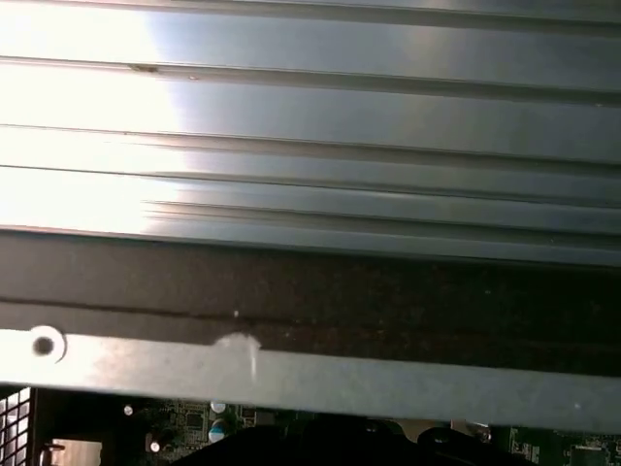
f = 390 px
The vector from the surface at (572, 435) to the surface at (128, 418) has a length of 22.1cm.
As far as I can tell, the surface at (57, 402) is 17.2cm from the camera.
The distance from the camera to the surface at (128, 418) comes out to 19.0cm.
